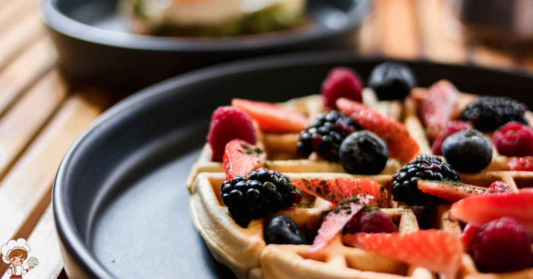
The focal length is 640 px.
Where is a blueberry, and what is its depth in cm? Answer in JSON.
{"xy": [467, 151], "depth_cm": 20.6}
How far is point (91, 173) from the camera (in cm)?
22.1
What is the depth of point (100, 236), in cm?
20.6
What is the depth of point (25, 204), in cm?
22.9
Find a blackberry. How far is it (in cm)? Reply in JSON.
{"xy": [258, 195], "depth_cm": 18.7}
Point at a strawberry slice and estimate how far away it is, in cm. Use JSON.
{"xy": [344, 190], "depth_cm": 20.1}
